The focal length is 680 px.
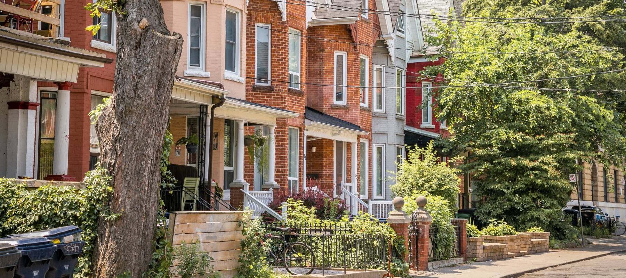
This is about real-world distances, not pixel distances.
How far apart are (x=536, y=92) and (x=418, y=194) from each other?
24.9ft

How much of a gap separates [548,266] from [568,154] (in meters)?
6.45

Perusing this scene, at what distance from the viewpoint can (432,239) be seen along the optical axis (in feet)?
55.7

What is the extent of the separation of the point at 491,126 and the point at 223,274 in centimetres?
1591

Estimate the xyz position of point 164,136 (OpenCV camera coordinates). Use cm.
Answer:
(-232, -5, 1059)

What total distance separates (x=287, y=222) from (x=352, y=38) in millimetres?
12186

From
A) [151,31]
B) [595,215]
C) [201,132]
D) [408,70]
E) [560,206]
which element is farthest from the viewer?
[595,215]

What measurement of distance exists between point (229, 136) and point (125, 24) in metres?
11.2

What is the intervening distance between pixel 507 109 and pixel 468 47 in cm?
286

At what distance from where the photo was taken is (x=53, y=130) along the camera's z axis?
14.6 m

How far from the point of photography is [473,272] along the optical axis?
1625 centimetres

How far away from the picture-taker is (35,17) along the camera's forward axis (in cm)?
1253

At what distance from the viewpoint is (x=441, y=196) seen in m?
20.0

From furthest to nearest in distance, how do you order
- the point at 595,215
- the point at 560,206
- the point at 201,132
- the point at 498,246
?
1. the point at 595,215
2. the point at 560,206
3. the point at 498,246
4. the point at 201,132

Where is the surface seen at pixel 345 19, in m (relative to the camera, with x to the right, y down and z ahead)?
(1.19, -4.39, 24.81)

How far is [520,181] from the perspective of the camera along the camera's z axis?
24594 mm

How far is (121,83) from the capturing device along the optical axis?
9758 mm

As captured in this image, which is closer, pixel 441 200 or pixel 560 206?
pixel 441 200

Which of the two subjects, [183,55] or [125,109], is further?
[183,55]

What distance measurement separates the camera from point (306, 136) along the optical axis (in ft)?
78.8

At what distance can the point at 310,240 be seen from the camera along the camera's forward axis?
14430 mm

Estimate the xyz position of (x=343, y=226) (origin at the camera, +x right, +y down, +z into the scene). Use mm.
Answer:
(661, 1909, 14688)

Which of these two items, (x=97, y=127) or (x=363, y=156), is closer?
(x=97, y=127)
